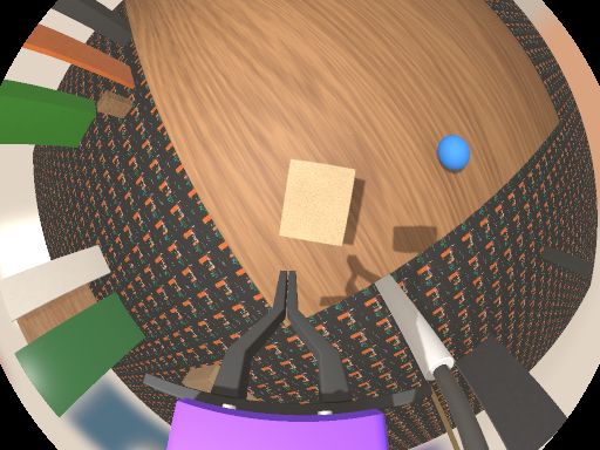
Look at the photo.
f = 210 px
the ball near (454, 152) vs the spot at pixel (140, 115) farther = the spot at pixel (140, 115)
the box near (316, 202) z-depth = 247 mm
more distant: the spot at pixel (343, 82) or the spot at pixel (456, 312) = the spot at pixel (456, 312)
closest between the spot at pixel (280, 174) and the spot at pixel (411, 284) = the spot at pixel (280, 174)
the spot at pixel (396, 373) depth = 1304 mm
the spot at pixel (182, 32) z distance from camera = 285 mm
